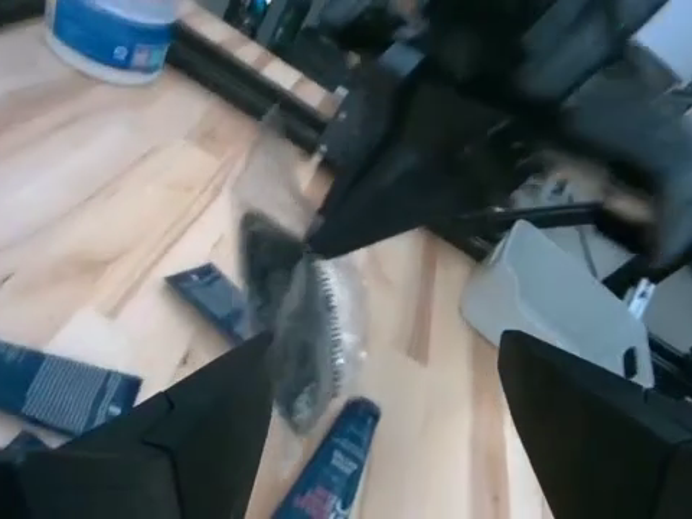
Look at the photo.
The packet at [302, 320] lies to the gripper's left.
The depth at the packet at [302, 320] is 178 mm.
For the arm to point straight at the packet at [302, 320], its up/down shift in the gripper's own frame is 25 mm down.
